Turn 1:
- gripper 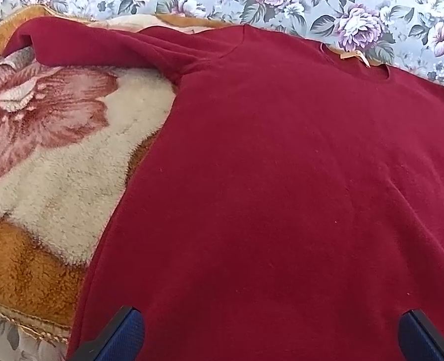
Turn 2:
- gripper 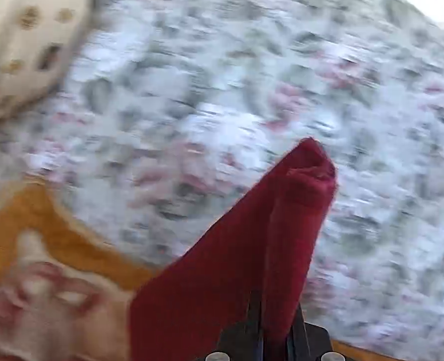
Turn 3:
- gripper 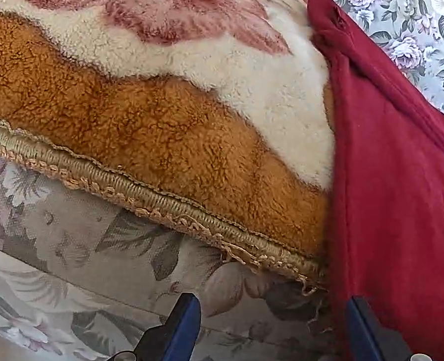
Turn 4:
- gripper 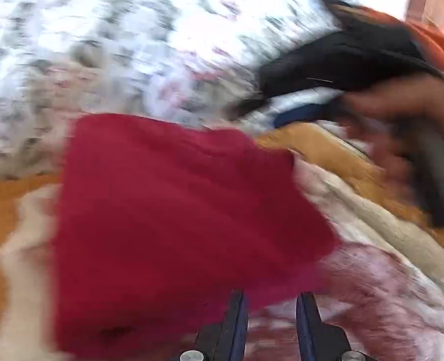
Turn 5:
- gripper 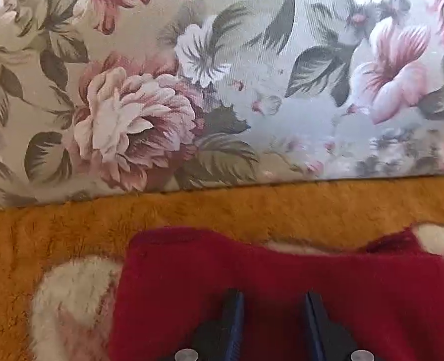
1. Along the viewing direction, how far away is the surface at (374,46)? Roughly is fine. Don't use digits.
Fifteen centimetres
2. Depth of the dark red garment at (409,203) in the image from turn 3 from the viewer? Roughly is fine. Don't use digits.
Seventeen centimetres
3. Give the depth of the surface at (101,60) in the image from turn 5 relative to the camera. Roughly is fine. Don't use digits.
Fourteen centimetres
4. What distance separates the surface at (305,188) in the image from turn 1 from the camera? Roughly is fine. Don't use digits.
Nineteen centimetres
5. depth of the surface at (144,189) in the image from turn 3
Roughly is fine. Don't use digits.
Twelve centimetres
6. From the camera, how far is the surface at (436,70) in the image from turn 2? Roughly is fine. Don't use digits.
Thirty-six centimetres
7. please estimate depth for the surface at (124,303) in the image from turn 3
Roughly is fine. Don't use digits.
Thirteen centimetres
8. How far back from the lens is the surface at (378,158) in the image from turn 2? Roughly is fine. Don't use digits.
Forty centimetres
